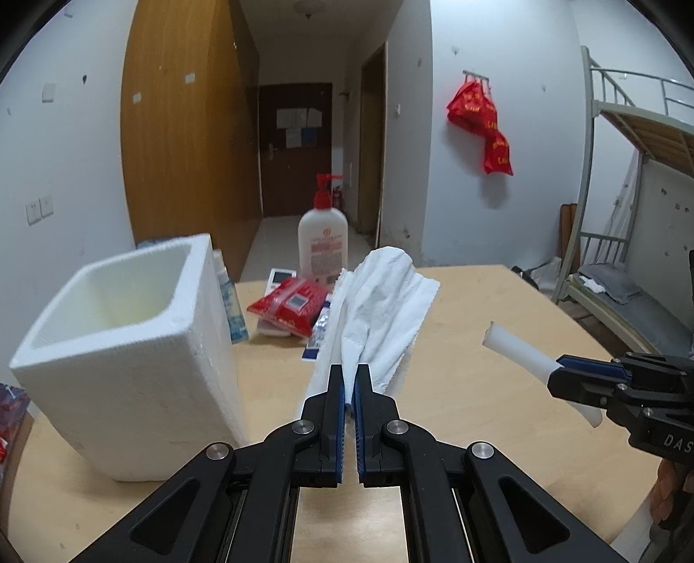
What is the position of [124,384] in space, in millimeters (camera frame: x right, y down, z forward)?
(-133, 58, 115)

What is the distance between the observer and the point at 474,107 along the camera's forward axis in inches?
47.77

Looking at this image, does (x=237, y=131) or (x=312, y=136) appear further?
(x=312, y=136)

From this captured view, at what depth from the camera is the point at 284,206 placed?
3992mm

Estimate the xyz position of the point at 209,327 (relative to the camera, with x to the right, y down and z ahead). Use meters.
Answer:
(-0.098, 0.032, 0.177)

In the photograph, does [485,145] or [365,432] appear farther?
[485,145]

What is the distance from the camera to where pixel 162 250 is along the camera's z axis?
0.786 ft

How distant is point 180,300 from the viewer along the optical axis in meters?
0.147

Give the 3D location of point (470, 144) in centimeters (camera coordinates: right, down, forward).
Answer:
(76.1, -86.8, 143.5)

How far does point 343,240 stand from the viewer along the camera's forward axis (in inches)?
17.37

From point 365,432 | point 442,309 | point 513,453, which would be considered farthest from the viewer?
point 442,309

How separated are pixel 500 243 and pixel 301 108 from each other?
10.630 feet

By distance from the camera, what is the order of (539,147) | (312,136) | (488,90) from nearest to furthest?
(488,90) → (539,147) → (312,136)

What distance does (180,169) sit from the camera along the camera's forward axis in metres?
1.293

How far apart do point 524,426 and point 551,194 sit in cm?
224.9

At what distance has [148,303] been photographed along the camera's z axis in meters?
0.246

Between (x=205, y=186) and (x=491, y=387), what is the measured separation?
1632mm

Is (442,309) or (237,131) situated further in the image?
(237,131)

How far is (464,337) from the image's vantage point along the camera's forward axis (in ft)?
1.221

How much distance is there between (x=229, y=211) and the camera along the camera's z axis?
1.901 meters

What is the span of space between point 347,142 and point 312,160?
2.138 feet

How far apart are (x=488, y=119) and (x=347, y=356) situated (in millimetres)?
1728

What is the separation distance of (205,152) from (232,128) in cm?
83.7
